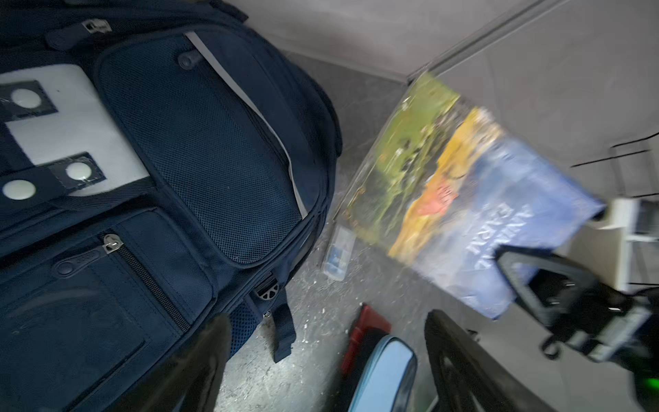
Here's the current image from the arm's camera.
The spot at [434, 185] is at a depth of 213 millimeters.
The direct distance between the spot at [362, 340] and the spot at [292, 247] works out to 224 millimeters.
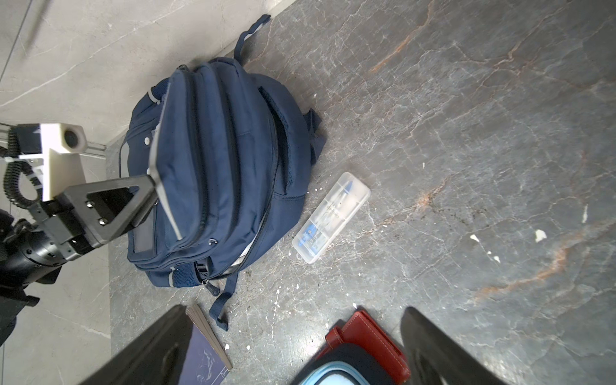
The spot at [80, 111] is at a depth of 566 millimeters.
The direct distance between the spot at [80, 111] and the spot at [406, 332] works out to 816 millimeters.
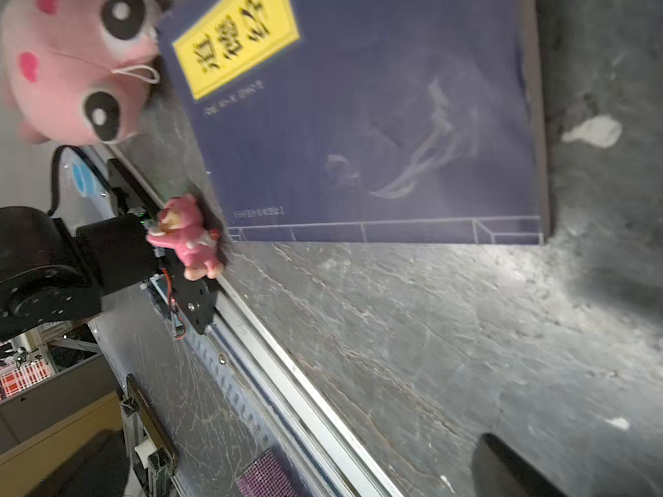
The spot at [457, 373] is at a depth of 167 millimeters.
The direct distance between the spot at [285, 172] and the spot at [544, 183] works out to 111 millimeters.
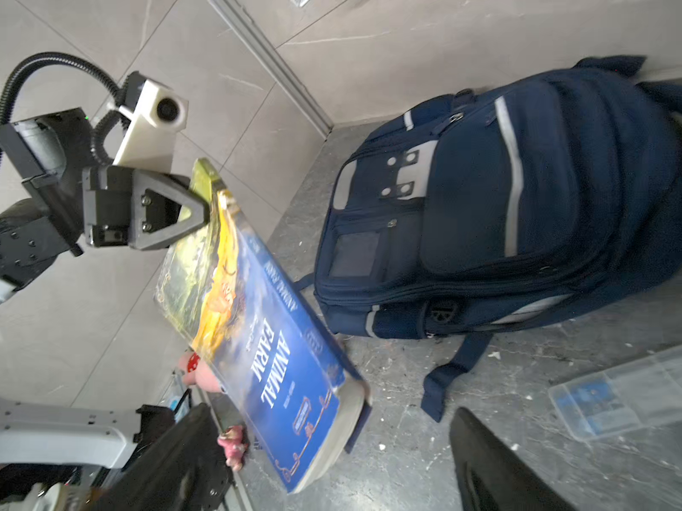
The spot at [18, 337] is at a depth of 573 millimeters.
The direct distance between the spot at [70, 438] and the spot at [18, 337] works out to 350 millimeters.
